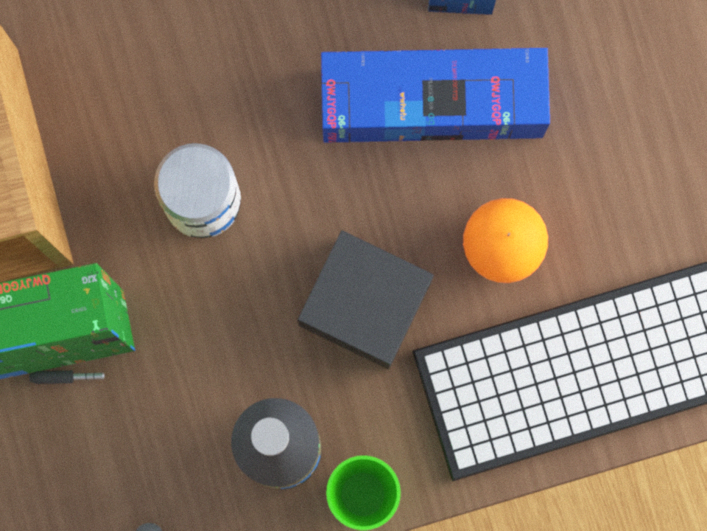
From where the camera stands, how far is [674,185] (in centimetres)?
203.4

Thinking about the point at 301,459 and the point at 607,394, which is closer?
the point at 301,459

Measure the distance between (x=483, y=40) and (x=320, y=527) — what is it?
0.497m

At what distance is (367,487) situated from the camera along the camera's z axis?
6.541 ft

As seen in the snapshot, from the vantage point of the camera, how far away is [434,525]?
2621mm

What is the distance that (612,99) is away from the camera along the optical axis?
2.044 m

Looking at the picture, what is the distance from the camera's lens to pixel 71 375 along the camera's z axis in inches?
78.66

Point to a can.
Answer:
(197,190)

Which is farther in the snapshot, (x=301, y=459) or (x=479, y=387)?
(x=479, y=387)

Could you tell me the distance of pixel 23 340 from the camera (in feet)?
5.892

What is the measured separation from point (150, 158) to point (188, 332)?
0.568 feet

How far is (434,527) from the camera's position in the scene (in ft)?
8.598

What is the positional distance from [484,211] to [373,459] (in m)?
0.262

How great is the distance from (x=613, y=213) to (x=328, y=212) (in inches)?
10.86

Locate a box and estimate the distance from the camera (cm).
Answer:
(364, 299), 195.5 cm

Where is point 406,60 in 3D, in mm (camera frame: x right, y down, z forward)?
(50, -193, 1971)

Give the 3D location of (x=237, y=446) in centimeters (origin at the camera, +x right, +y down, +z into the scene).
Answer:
(-10.0, 15.5, 180.3)

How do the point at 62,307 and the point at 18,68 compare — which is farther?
the point at 18,68

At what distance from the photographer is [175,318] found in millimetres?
2017
